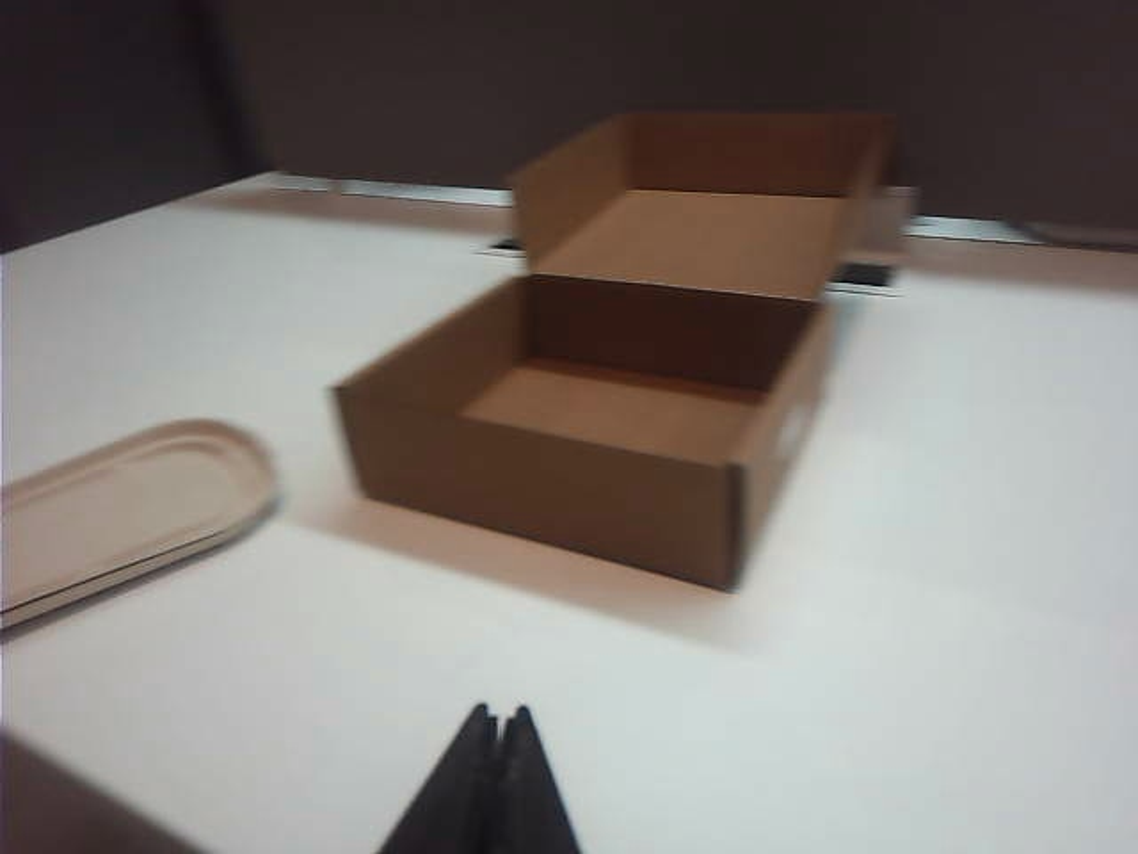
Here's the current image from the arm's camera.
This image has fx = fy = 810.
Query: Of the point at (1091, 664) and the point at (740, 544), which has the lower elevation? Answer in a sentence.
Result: The one that's lower is the point at (1091, 664).
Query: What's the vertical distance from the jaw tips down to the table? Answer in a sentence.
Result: To bring its tips level with the table, the hand must descend 0.155m.
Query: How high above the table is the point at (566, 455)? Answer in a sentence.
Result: Measured up from the table, the point at (566, 455) is at 0.054m.
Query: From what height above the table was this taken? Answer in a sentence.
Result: The camera is 0.235m above the table.
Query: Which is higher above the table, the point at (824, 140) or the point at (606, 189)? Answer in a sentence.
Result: The one that's higher is the point at (824, 140).
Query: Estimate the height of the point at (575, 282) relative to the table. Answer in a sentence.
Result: Relative to the table, the height of the point at (575, 282) is 0.060m.
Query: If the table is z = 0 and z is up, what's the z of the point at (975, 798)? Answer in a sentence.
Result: The point at (975, 798) is 0.000m above the table.
